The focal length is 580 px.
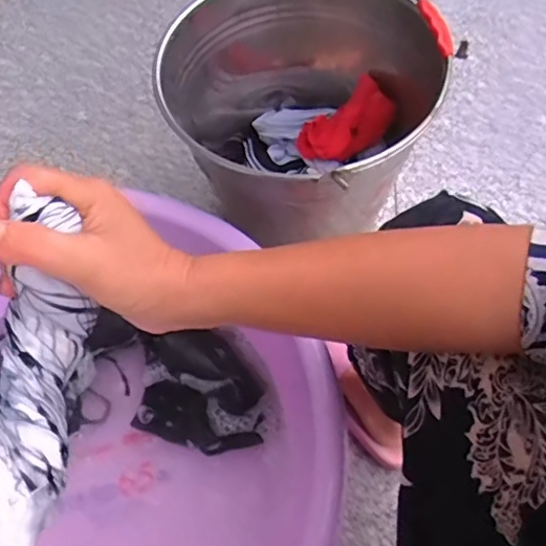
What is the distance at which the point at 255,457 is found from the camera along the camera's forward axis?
0.679 meters

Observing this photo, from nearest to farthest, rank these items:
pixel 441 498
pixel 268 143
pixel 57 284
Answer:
pixel 57 284 → pixel 441 498 → pixel 268 143

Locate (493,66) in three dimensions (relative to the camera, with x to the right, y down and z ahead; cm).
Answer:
(38.5, -36.1, 101.2)

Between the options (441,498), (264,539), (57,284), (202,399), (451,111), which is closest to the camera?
(57,284)

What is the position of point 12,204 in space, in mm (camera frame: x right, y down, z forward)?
(-134, -35, 301)

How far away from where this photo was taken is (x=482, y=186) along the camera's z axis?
912mm

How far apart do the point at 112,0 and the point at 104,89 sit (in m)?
0.225

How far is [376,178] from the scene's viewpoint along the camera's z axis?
66.5cm

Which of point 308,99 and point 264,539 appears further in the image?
point 308,99

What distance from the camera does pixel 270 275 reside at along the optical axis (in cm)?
31.3

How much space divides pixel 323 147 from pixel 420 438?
493 millimetres

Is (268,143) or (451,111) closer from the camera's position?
(268,143)

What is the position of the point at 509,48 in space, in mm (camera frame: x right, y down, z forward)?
(422, -400, 1030)

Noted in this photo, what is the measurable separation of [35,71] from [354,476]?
87.6 cm

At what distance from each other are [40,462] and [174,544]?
1.301ft

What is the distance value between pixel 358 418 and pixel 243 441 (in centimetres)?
14.5

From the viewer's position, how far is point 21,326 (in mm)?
329

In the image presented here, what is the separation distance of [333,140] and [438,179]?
8.64 inches

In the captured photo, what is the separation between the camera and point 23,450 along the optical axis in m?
0.314

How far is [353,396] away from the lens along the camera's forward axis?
2.306 ft

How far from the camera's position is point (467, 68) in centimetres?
101.7

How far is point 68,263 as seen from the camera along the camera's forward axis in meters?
0.296

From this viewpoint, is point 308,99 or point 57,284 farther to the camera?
point 308,99
